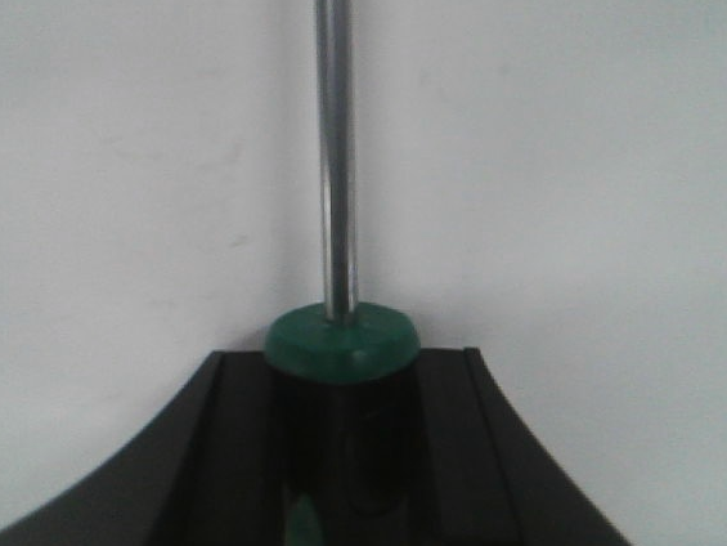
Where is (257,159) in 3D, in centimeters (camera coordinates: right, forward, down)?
(-2.0, 12.0, -2.2)

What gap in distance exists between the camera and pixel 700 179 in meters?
0.128

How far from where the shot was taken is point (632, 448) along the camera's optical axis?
0.145m

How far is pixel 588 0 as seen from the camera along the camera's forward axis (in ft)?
0.382

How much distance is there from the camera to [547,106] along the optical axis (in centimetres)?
12.3

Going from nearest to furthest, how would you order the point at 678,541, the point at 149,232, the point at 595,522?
1. the point at 595,522
2. the point at 149,232
3. the point at 678,541

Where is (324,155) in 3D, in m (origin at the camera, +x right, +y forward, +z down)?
(-0.006, 0.105, -0.020)

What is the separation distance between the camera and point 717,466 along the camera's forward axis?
0.152m

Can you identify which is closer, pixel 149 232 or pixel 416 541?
pixel 416 541

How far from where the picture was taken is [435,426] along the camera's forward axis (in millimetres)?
87

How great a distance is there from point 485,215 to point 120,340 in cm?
7.7

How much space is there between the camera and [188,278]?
4.90 inches

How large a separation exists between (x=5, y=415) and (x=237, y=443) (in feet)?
0.227

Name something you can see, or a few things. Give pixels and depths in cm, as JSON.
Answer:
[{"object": "white table", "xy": [591, 147], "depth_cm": 12.6}]

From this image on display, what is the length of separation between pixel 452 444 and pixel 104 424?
81 mm

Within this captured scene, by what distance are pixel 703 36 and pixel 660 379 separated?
0.070 metres

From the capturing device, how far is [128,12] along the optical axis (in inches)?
4.26

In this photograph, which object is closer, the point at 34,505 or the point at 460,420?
the point at 460,420
